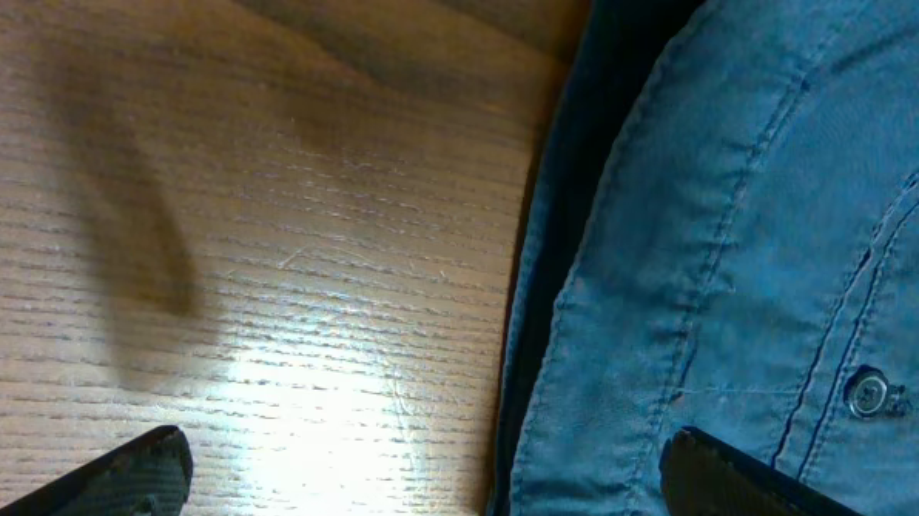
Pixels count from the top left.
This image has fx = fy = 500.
Is the robot's tool lined up with the blue fabric near (731,285), allowing 40 mm of error? Return a boolean.
false

Determine the axial distance between the fingertips and the blue fabric near (731,285).
The blue fabric near (731,285) is 53 mm ahead.

